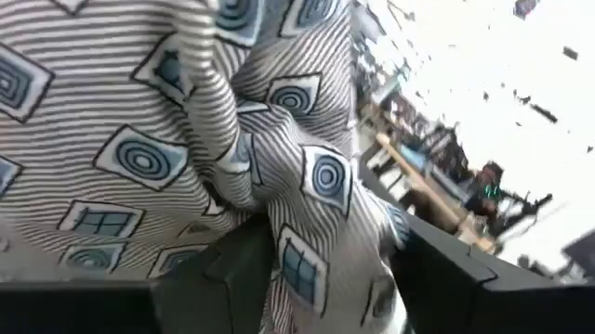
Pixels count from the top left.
Which one is closer to the lens, the spot at pixel (179, 185) or the spot at pixel (482, 55), in this image?
a. the spot at pixel (482, 55)
b. the spot at pixel (179, 185)

b. the spot at pixel (179, 185)

Along the viewing direction, how far away is the spot at pixel (533, 17)?
a. 2419 millimeters
b. 1496 millimeters
c. 3909 millimeters
d. 926 millimeters

a. 2419 millimeters

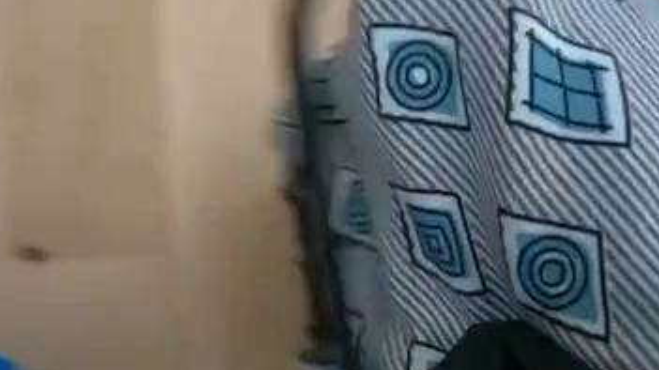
Which one is closer to the lens, the spot at pixel (10, 14) or the spot at pixel (532, 342), in this image?
a. the spot at pixel (532, 342)
b. the spot at pixel (10, 14)

a. the spot at pixel (532, 342)

Along the viewing direction, how far away is the spot at pixel (137, 222)?
a. 111 millimeters
b. 875 millimeters
c. 221 millimeters
d. 439 millimeters

c. 221 millimeters

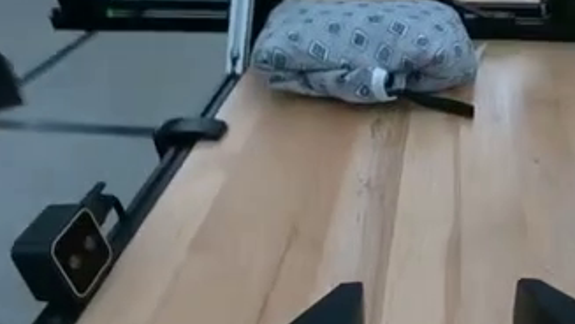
Which one is closer to the lens, the spot at pixel (545, 233) or the spot at pixel (313, 147), in this image?
a. the spot at pixel (313, 147)
b. the spot at pixel (545, 233)

b. the spot at pixel (545, 233)

Along the viewing direction, how far away is the spot at pixel (102, 134)?
a. 1560 millimeters
b. 2331 millimeters
c. 1044 millimeters
d. 3482 millimeters

b. 2331 millimeters

